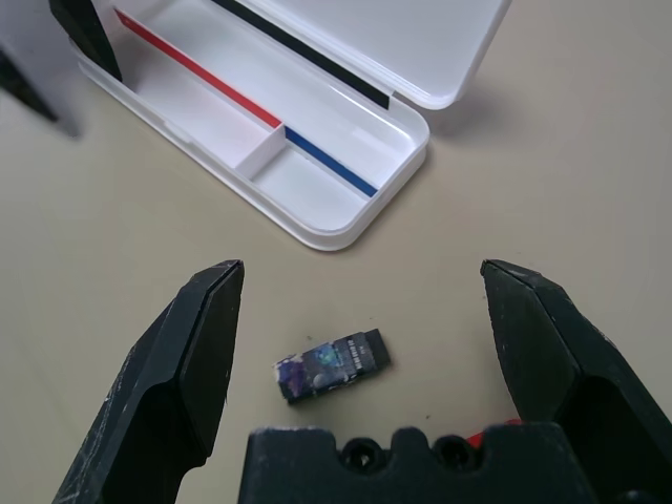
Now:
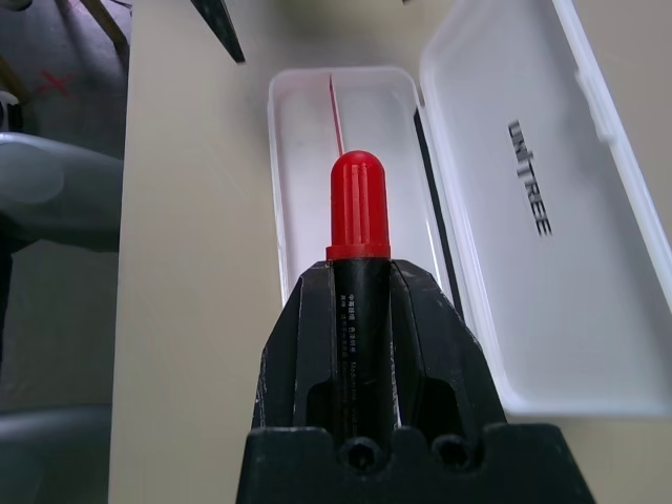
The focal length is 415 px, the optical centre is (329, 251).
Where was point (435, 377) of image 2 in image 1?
on the gripper
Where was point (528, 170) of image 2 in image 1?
out of view
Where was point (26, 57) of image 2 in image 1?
out of view
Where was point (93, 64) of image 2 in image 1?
out of view
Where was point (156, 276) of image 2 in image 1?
out of view
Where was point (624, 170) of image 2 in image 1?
out of view
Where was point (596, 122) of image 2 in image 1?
out of view
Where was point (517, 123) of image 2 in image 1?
out of view
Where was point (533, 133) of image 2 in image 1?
out of view
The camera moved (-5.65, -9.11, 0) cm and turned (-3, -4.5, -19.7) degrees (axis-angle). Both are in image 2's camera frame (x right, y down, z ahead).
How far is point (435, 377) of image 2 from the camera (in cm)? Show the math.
In image 1: it moves with the camera, so can't triangulate
Estimated depth ≈ 7.7 cm
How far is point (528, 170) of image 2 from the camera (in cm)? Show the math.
In image 1: out of view, so can't triangulate
Estimated depth ≈ 17.4 cm
